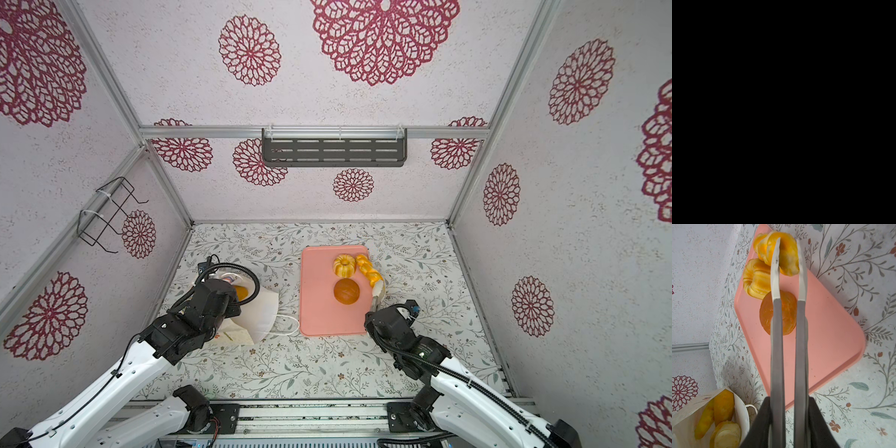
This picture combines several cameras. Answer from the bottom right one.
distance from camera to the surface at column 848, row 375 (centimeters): 18.7
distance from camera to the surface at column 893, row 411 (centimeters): 14.8
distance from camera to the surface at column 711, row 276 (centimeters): 56.2
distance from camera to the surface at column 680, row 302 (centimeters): 59.3
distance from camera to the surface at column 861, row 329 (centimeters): 15.6
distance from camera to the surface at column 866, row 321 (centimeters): 16.4
